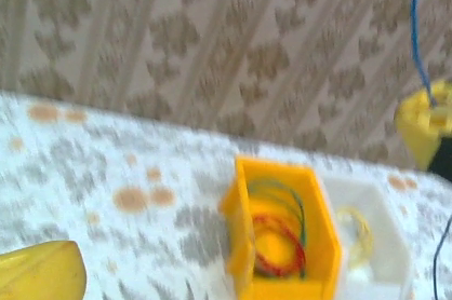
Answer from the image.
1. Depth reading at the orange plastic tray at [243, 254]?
47.4 cm
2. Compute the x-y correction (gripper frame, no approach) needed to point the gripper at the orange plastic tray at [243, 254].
left: 4.9 cm; down: 28.9 cm
